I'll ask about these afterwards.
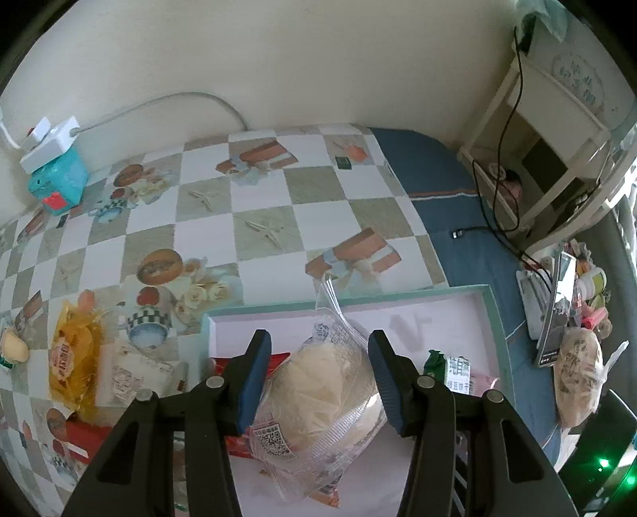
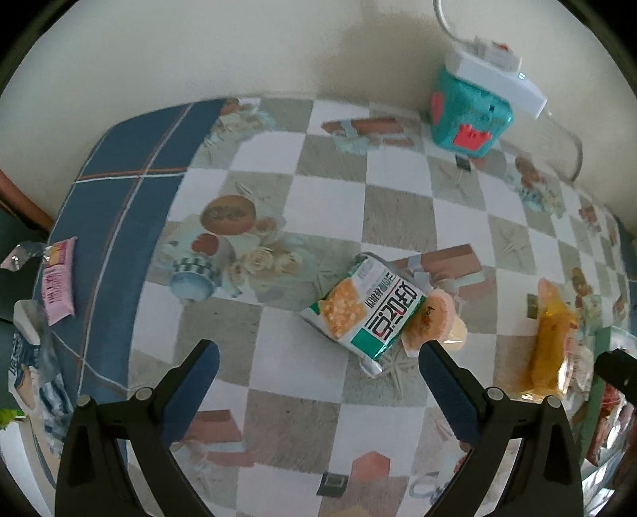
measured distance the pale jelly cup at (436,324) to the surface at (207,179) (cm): 23.3
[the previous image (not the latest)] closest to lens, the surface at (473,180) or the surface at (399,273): surface at (399,273)
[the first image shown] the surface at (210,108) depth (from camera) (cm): 25.7
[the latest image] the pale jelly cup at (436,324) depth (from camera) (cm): 13.9
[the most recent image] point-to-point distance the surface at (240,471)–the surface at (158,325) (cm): 13.4
